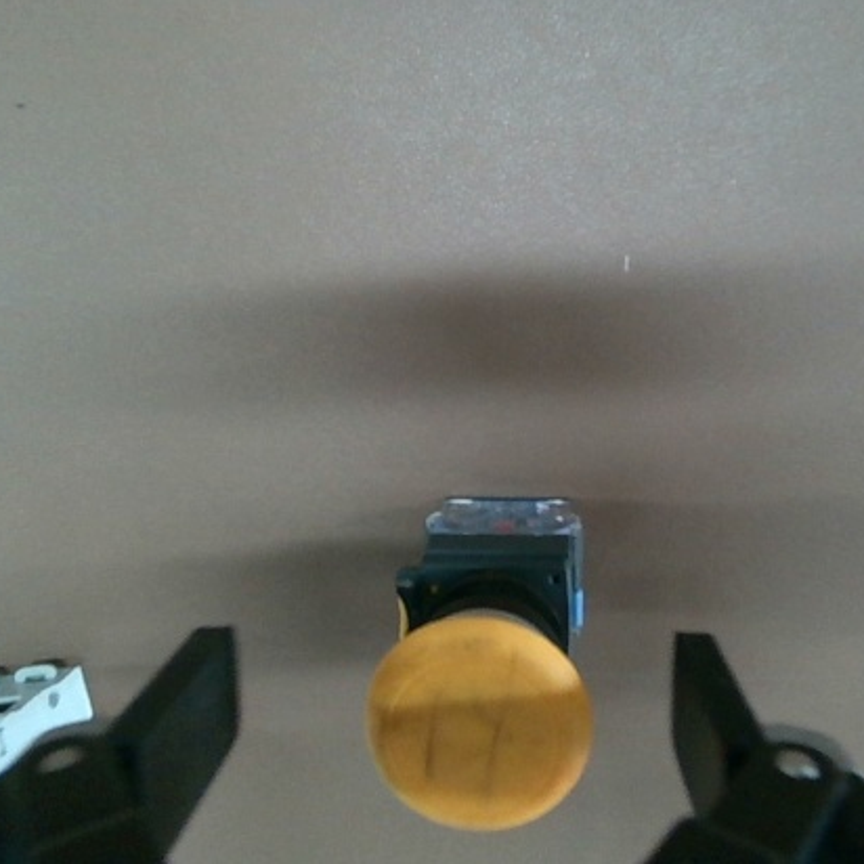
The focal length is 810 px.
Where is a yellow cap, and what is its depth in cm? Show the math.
Location: (479, 705)
Edges: (368, 723), (590, 723)
Size in pixels = 590 − 368 = 222 px
Actual size ≈ 3.8 cm
Distance from the camera = focal length × actual size ÷ size in pixels = 810 × 3.8 ÷ 222 = 13.9 cm
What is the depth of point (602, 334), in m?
0.20
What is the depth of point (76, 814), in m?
0.10
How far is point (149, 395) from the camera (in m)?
0.21
